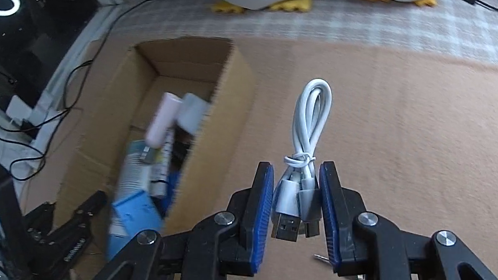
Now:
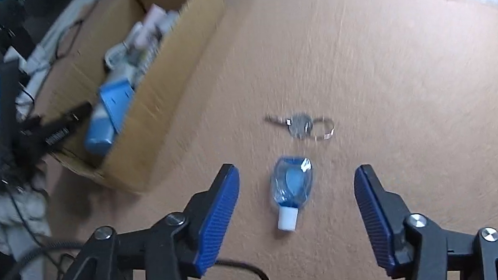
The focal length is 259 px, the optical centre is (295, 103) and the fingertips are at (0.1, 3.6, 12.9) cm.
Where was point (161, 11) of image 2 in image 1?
[176, 99]
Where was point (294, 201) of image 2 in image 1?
out of view
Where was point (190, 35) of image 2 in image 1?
[217, 137]
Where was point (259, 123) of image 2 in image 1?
[306, 261]
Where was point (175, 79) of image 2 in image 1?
[202, 194]
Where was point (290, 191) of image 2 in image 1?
out of view
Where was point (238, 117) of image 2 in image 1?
[281, 252]
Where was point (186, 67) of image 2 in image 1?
[214, 178]
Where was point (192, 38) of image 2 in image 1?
[219, 141]
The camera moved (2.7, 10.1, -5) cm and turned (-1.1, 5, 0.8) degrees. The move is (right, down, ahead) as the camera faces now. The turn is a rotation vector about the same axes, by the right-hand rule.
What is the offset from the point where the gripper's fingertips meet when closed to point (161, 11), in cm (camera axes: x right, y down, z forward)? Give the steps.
Match in image 1: (176, 99)
Lens distortion: too large to triangulate
Estimated depth ≈ 25.8 cm
Right of the camera ≈ -15.5 cm
Down from the camera ≈ -10.7 cm
Offset = (right, down, depth) − fingertips = (-15.5, -10.7, 25.8) − (0.1, 3.6, 12.9) = (-15.6, -14.3, 12.9) cm
Would the fingertips close on that exact spot? no
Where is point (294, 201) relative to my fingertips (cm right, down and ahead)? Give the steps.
Match in image 1: out of view, so can't triangulate
Estimated depth ≈ 17.8 cm
Right of the camera ≈ -0.1 cm
Down from the camera ≈ 7.1 cm
Offset = (right, down, depth) − fingertips = (-0.1, 7.1, 17.8) − (0.1, 3.6, 12.9) = (-0.2, 3.5, 4.9) cm
Would the fingertips close on that exact spot? no
